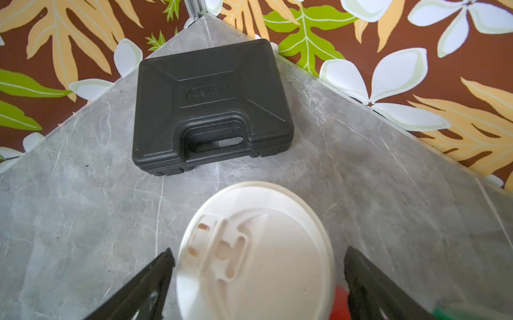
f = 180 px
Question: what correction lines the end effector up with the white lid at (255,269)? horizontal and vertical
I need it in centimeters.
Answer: 0.0 left, 0.1 down

